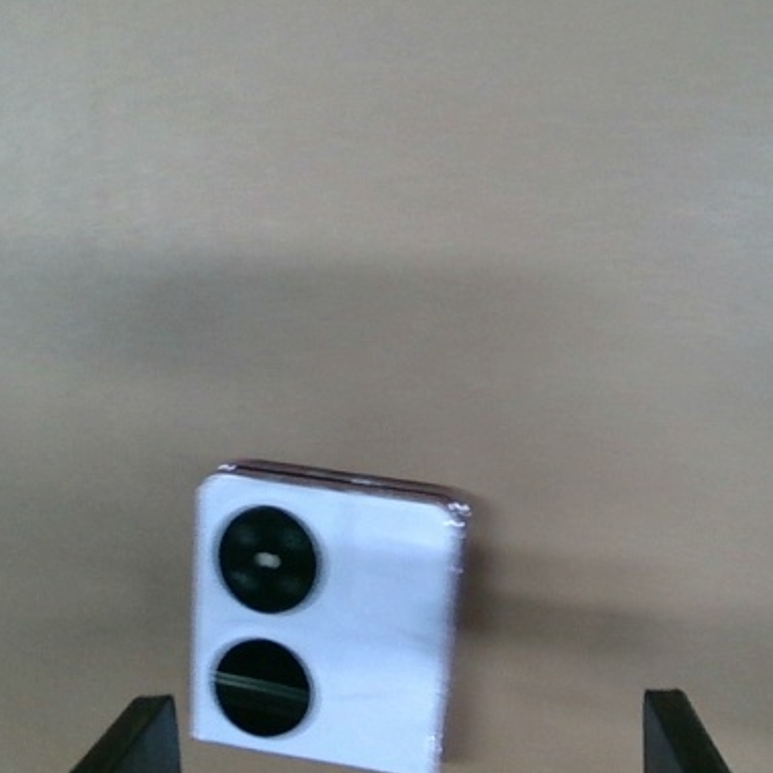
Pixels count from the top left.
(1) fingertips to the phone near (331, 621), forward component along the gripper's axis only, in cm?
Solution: 5.7 cm.
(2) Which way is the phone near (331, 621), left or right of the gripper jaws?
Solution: Left.
